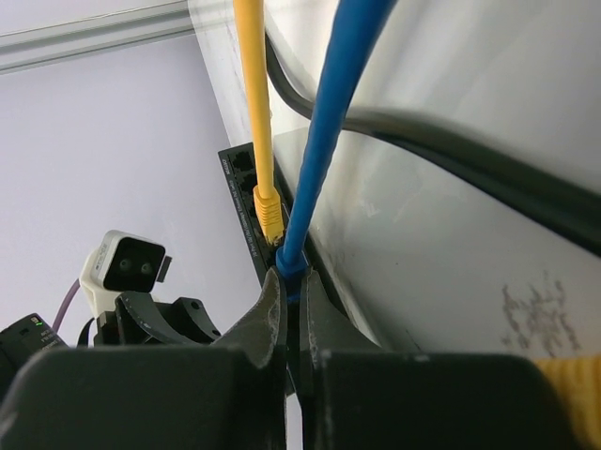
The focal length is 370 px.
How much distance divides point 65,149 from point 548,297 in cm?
53.8

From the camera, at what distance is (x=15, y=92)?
17.25 inches

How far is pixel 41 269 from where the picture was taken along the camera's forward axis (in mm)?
473

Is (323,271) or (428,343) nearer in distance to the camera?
(428,343)

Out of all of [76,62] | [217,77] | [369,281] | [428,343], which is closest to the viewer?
[428,343]

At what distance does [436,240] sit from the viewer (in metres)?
0.070

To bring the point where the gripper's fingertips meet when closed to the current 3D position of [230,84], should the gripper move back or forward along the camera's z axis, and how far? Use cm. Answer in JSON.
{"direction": "forward", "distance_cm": 13.0}

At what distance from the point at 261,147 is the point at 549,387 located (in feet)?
0.333

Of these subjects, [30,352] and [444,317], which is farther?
[30,352]

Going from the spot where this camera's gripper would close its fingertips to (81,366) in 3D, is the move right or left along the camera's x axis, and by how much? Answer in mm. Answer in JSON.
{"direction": "left", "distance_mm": 18}

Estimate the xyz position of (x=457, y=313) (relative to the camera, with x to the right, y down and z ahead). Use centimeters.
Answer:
(3.1, 1.7, 7.1)

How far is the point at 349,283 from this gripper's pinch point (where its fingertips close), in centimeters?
2.4

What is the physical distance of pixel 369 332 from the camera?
133 millimetres

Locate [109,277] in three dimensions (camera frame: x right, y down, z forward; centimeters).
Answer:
(-13.6, 3.7, 26.3)

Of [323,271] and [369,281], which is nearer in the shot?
[369,281]

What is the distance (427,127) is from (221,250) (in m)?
0.488

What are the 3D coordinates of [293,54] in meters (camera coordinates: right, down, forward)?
(-0.002, -0.054, 0.115)

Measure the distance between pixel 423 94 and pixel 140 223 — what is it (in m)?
0.496

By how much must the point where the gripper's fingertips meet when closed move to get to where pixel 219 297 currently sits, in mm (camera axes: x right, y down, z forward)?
(-114, 84, 387)

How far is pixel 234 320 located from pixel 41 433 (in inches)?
21.11

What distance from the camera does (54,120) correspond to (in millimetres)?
454

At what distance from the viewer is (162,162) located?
19.37 inches

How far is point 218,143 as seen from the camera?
1.659 ft

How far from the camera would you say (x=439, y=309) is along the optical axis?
0.253 feet

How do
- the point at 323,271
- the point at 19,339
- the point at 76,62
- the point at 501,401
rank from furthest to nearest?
1. the point at 76,62
2. the point at 19,339
3. the point at 323,271
4. the point at 501,401

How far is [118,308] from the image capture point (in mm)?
236

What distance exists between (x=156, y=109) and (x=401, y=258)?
1.558ft
